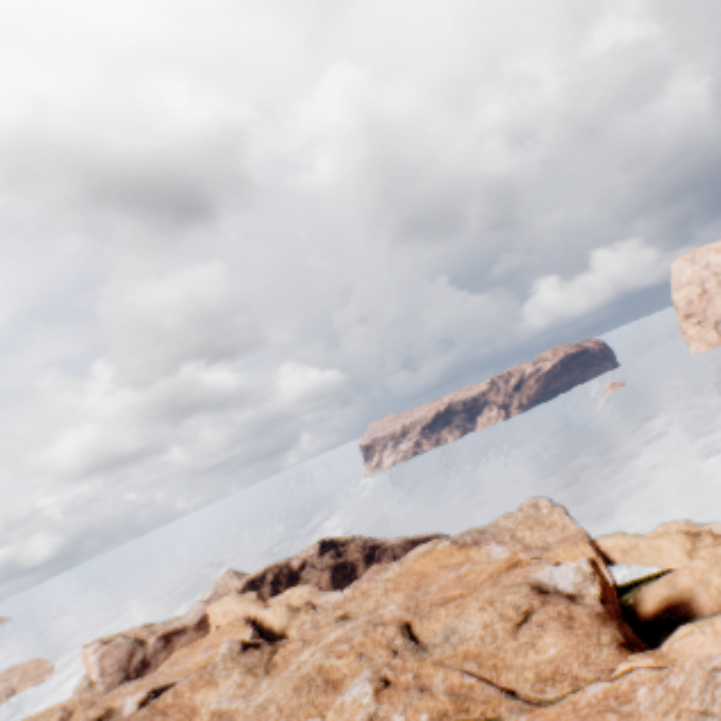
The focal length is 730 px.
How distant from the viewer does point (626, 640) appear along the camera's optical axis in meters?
38.9

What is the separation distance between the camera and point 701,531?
63379mm

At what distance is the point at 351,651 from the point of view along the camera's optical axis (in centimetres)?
4585

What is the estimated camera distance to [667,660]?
29056mm

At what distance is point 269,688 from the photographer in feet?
174

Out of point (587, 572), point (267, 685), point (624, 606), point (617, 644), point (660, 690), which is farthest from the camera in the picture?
point (624, 606)

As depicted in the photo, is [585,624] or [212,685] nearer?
[585,624]

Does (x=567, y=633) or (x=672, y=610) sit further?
(x=672, y=610)

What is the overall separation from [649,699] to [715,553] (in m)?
28.5

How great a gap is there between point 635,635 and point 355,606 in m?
26.8

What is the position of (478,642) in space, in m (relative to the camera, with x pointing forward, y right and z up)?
(43.77, 7.26, -17.13)

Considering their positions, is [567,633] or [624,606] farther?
[624,606]

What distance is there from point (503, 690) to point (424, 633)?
9.23 metres

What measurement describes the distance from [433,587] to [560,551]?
18.8 metres

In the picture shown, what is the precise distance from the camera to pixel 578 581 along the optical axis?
43823 millimetres

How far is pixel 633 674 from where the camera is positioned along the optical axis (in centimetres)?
2583

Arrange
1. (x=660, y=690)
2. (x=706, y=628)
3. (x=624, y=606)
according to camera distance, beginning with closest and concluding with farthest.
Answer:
1. (x=660, y=690)
2. (x=706, y=628)
3. (x=624, y=606)

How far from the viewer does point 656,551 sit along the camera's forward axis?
6442 centimetres

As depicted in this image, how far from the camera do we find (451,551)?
204 feet

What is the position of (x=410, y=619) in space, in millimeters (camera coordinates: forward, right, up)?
(48386, 3484, -17347)

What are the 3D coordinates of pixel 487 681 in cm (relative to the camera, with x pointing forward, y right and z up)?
(3957, 706, -1758)

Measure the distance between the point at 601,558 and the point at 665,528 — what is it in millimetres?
6979

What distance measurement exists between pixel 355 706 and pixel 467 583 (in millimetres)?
17909
